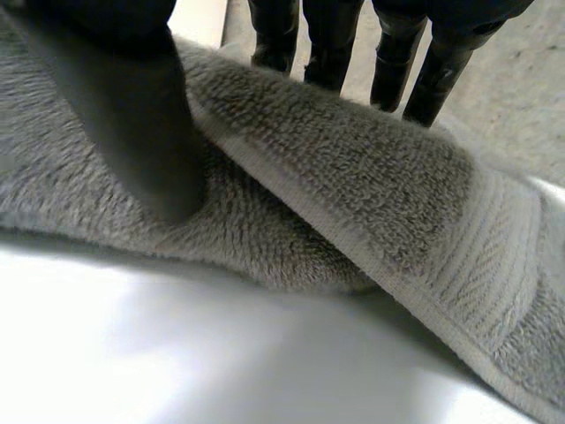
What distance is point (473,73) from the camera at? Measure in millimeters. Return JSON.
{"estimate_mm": 544}

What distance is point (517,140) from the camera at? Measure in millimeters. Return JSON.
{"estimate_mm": 521}

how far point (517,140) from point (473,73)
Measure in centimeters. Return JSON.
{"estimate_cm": 12.4}

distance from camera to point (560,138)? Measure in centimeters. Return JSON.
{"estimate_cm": 48.6}

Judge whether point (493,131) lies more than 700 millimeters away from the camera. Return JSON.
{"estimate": false}

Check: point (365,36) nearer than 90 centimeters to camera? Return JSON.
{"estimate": true}

